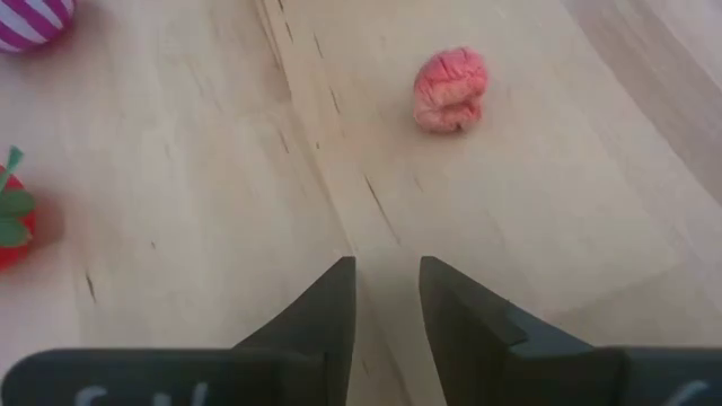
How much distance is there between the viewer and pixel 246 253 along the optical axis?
12.1cm

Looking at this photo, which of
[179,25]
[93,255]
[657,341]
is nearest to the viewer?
[657,341]

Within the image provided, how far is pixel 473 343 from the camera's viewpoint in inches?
2.74

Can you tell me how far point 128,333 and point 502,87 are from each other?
153mm

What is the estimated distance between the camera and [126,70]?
14.8 centimetres

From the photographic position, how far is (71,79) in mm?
149

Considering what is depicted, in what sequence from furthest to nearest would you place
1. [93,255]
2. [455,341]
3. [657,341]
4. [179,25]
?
[179,25], [93,255], [657,341], [455,341]

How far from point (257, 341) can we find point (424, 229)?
0.238ft

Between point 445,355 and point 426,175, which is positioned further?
point 426,175

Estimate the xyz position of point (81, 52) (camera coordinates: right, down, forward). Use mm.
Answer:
(-116, -65, 153)

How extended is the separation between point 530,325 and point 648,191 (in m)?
0.087

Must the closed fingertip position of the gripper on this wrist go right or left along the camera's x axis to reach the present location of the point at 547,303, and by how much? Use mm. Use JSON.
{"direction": "right", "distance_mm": 47}

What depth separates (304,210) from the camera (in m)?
0.124

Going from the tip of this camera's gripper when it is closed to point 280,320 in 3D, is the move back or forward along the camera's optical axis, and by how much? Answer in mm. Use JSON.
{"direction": "back", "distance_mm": 43}

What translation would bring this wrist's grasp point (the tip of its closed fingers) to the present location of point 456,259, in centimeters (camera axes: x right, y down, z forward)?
(2.1, -0.1, 0.7)

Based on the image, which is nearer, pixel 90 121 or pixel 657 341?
pixel 657 341

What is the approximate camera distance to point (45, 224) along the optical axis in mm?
130

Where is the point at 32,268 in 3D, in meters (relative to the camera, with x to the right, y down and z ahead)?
(-0.112, 0.022, 0.125)

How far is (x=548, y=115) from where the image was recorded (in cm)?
12.8

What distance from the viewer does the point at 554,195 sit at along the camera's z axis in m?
0.120

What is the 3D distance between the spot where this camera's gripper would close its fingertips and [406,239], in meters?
0.013

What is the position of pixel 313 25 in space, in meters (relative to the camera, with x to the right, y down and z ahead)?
(-0.018, -0.073, 0.147)

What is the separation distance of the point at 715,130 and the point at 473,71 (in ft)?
0.288

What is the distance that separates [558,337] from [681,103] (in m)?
0.118

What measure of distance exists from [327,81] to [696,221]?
0.132 metres

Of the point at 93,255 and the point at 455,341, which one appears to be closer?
the point at 455,341

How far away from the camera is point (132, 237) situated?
0.126m
